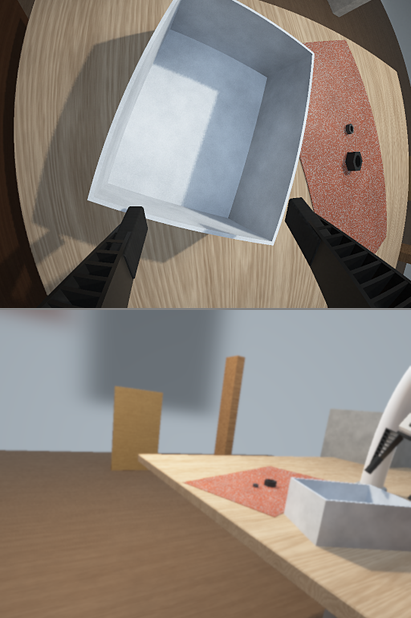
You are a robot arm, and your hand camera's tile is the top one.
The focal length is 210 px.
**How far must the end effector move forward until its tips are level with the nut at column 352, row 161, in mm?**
161

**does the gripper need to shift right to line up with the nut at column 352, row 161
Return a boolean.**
true

